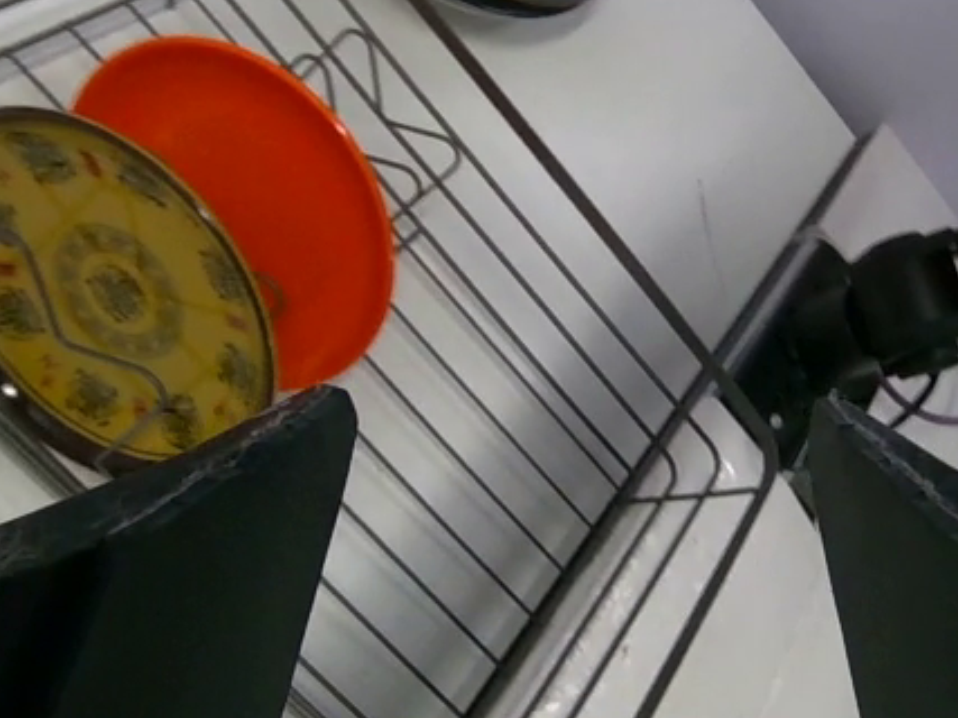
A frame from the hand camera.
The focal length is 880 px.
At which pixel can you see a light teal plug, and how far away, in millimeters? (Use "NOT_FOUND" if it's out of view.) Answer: NOT_FOUND
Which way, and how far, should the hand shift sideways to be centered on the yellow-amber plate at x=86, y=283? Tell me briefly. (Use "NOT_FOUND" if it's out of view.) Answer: About 188 millimeters to the left, I think.
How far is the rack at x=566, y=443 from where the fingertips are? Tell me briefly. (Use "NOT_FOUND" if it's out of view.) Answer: Close to 361 millimeters.
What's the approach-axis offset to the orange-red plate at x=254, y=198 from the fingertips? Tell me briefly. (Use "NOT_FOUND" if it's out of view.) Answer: About 176 millimeters, forward only.
